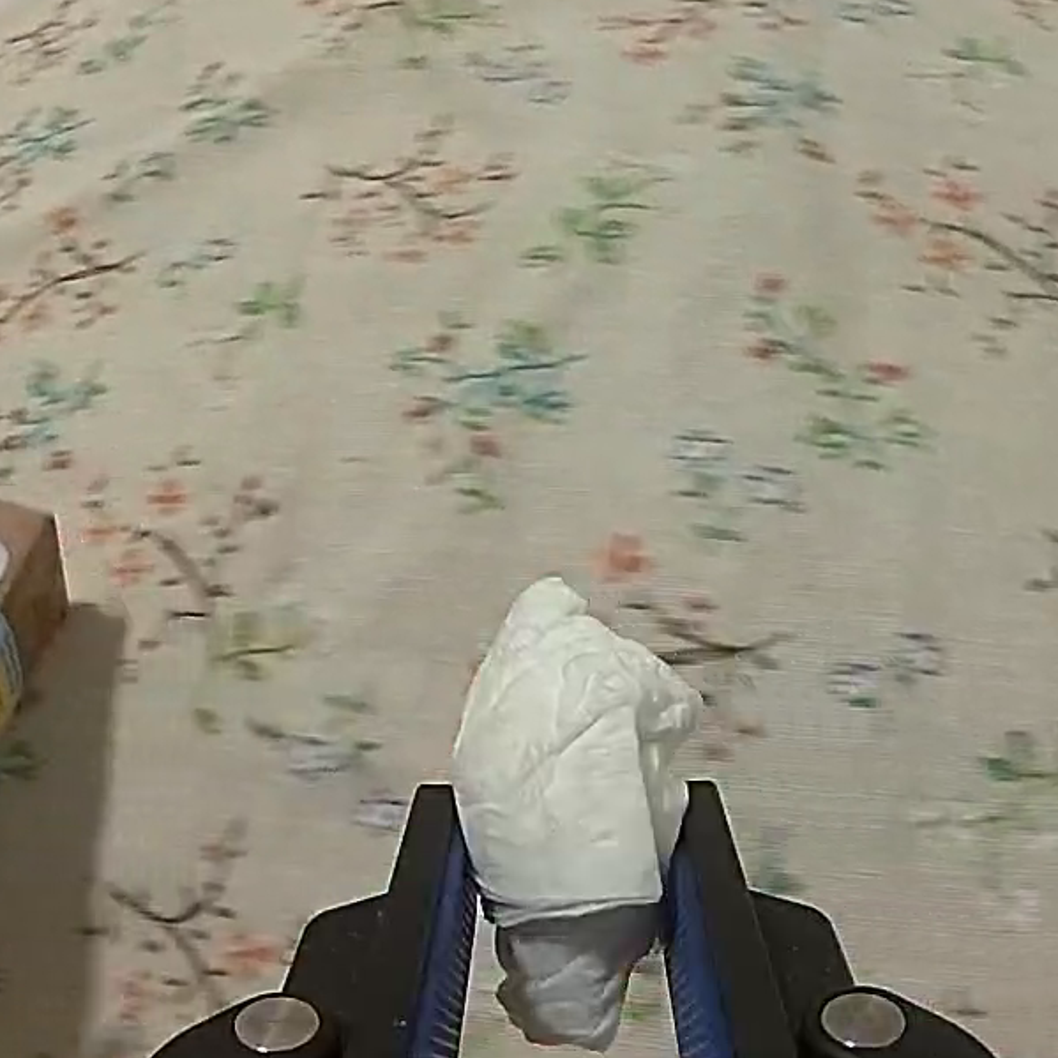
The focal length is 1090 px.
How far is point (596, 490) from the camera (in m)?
0.229
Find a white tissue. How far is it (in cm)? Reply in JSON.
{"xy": [576, 721], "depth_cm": 11.3}
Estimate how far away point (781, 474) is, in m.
0.222
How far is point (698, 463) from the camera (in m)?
0.227
